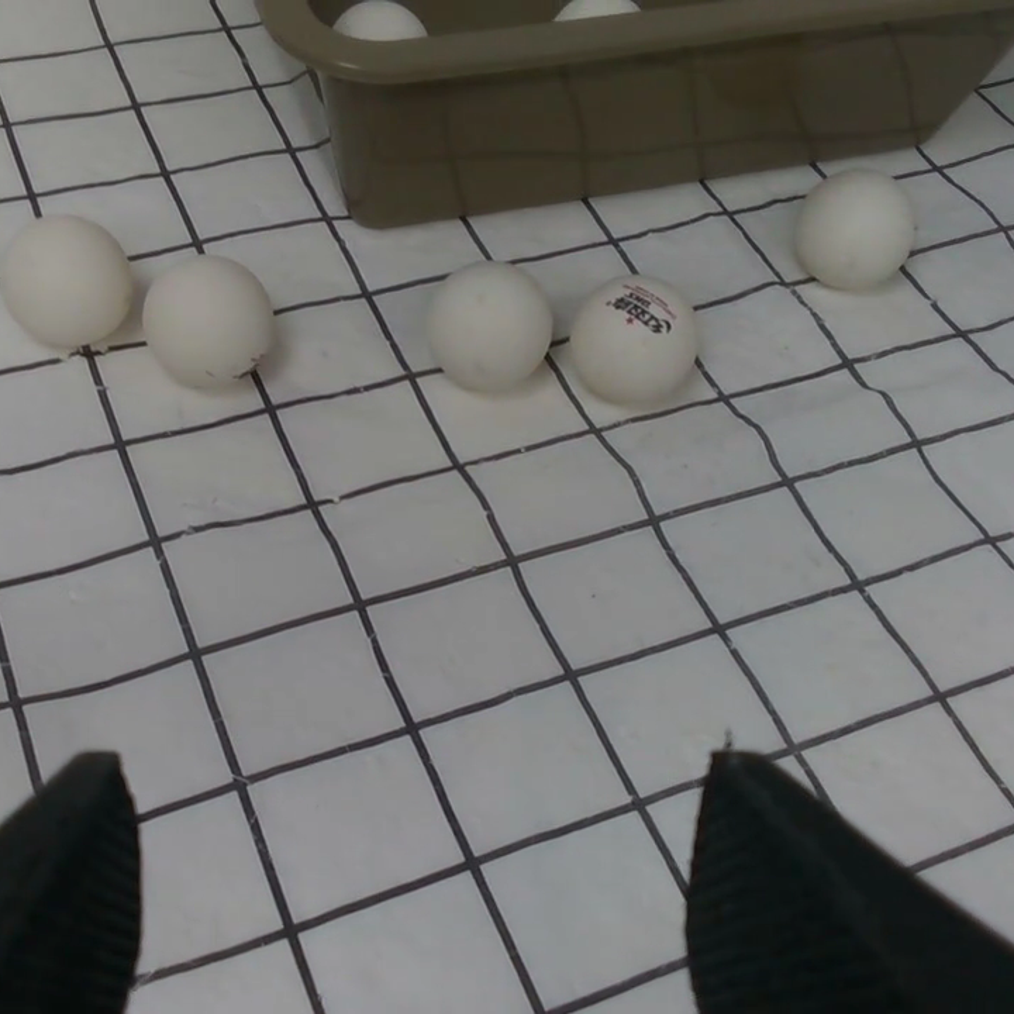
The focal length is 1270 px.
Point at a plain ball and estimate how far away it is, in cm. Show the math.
Location: (858, 227)
Endpoints: (855, 169), (855, 290)
Size in the image = 290 - 169 = 121 px
True size ≈ 4.2 cm
Depth = focal length · true size / size in the image = 1270 · 4.2 / 121 = 44.1 cm
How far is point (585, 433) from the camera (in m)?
0.413
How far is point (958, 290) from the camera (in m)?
0.470
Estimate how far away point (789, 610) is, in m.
0.380
